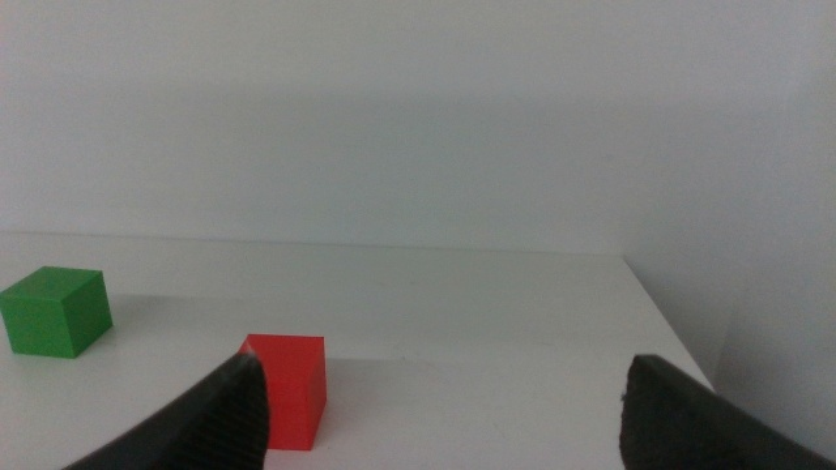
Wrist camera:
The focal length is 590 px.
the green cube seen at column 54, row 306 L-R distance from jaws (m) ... 0.273 left
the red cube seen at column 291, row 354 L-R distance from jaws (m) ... 0.083 left
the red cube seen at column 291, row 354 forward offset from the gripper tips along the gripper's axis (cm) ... 21.6
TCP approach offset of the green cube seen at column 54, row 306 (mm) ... 286
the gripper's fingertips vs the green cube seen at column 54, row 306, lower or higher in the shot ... lower
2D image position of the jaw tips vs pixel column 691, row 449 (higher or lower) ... higher
